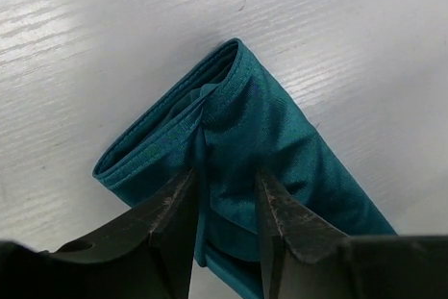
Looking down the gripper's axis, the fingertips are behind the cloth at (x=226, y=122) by 20 millimeters.
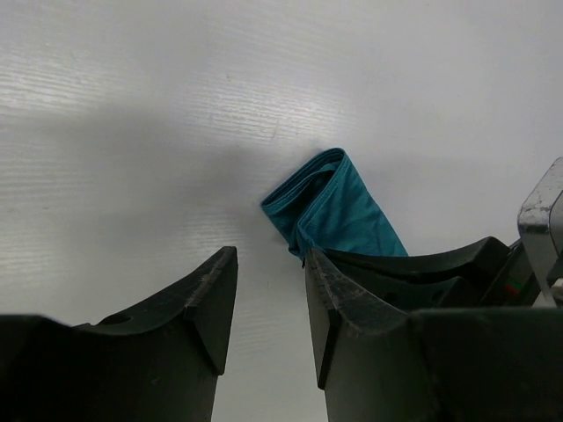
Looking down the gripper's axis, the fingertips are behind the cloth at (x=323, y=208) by 86 millimeters.
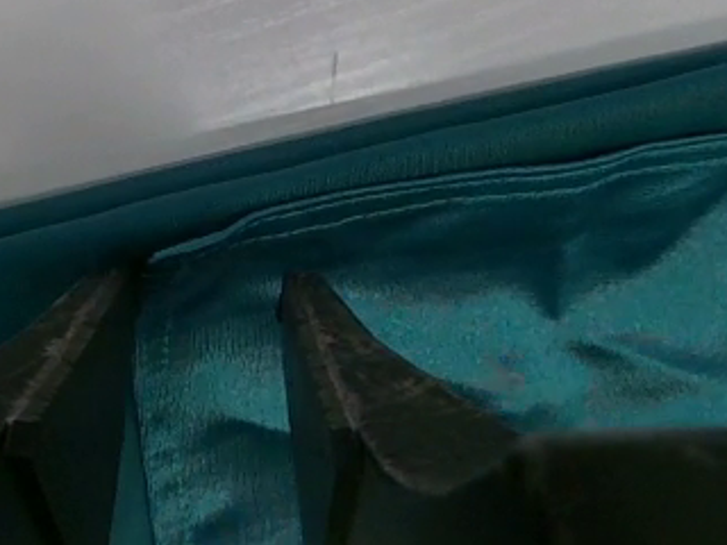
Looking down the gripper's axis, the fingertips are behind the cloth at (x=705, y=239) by 29 millimeters.
